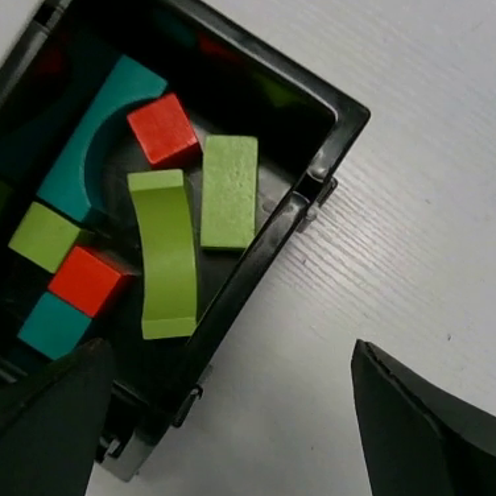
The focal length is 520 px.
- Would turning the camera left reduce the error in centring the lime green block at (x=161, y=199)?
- Yes.
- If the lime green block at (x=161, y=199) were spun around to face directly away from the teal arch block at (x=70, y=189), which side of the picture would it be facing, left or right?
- Right.
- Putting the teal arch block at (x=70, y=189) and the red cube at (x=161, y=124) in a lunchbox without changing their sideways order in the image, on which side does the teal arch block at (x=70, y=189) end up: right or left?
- Left.
